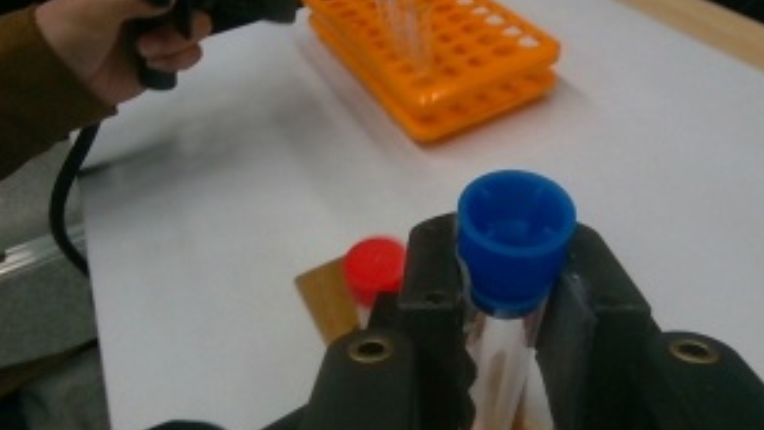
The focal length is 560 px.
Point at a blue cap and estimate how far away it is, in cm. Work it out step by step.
Location: (515, 215)
Edge pixels: (517, 171), (517, 312)
Span in pixels = 312 - 171 = 141 px
Physical span ~ 2.2 cm
Depth = focal length * physical span / span in pixels = 560 * 2.2 / 141 = 8.7 cm
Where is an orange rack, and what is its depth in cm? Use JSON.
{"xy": [454, 63], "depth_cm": 39.7}
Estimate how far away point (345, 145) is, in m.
0.419
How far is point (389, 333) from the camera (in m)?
0.075
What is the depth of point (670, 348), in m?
0.071
